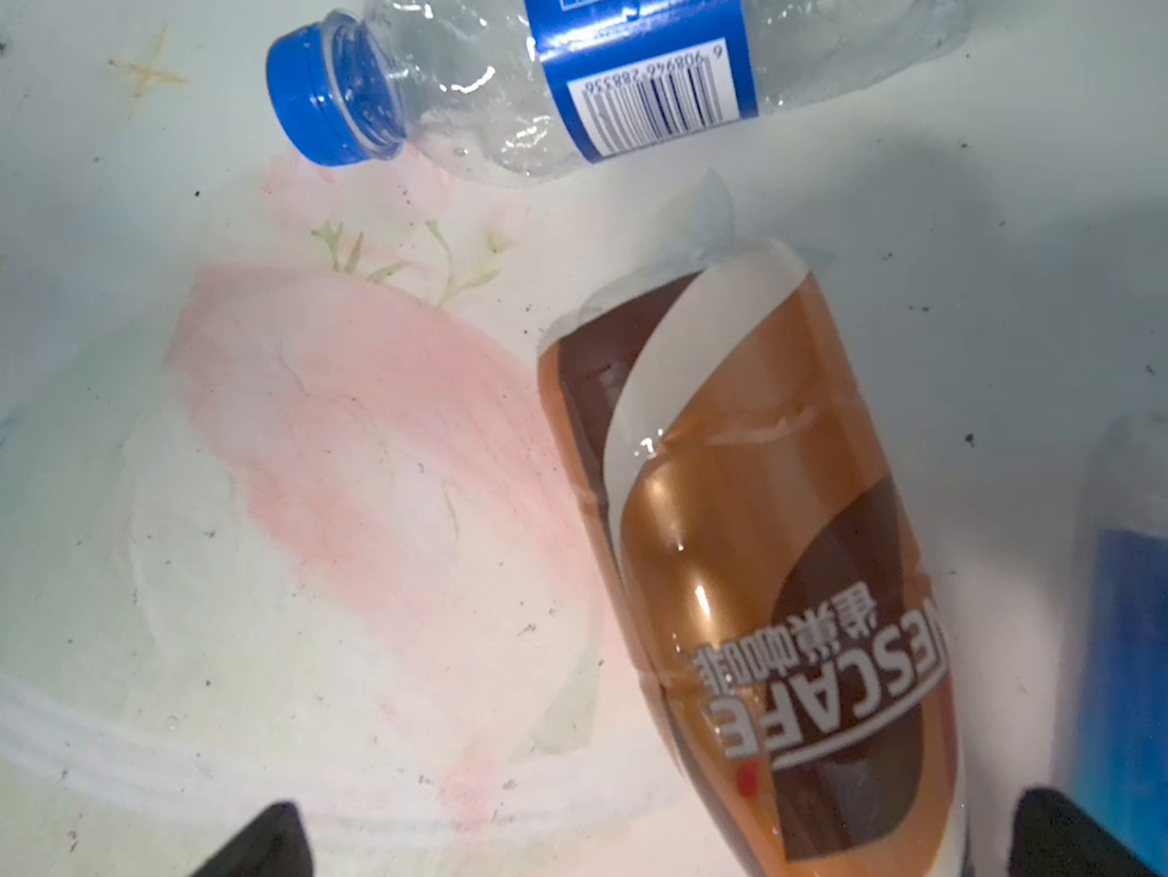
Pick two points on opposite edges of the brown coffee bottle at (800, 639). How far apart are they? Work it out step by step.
Real span ≈ 5.1 cm
Endpoints: (647, 696), (931, 592)
Apparent span = √((931 - 647)² + (696 - 592)²) = 302 px
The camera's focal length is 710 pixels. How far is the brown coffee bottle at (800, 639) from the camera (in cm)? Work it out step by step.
Distance from the camera = focal length × real span / apparent span = 710 × 5.1 / 302 = 12.0 cm
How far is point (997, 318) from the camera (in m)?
0.171
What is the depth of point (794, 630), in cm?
11.1
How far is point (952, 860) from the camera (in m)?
0.118
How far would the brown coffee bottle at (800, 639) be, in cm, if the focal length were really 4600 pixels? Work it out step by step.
Distance from the camera = focal length × real span / apparent span = 4600 × 5.1 / 302 = 77.7 cm
